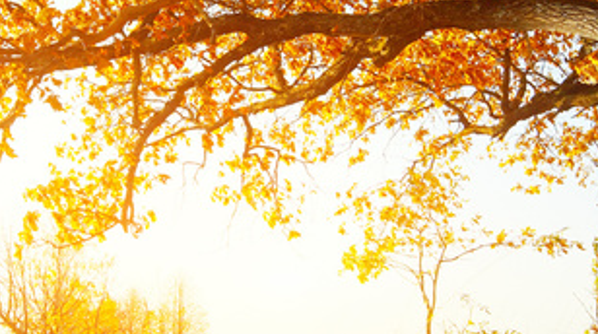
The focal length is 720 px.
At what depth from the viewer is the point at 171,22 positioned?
7956mm

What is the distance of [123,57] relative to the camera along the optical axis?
8.08 meters

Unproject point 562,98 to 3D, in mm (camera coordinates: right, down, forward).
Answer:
(3381, -881, 9070)

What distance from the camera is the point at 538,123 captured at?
36.7 feet

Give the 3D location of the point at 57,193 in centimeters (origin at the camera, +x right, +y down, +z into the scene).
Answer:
(-265, 30, 816)

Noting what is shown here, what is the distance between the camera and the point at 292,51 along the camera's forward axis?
9.93 metres

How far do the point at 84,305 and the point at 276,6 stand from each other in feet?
19.5

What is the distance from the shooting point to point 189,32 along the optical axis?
25.4 feet

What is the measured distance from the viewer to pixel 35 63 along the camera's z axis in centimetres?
727

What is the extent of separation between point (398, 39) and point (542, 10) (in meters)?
1.44

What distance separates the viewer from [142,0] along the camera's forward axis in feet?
27.5

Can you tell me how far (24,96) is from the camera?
25.3 ft

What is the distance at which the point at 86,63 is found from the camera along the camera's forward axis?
7598 millimetres

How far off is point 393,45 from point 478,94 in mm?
3214

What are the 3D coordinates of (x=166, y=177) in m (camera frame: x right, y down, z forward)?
(-1.67, 0.15, 9.31)
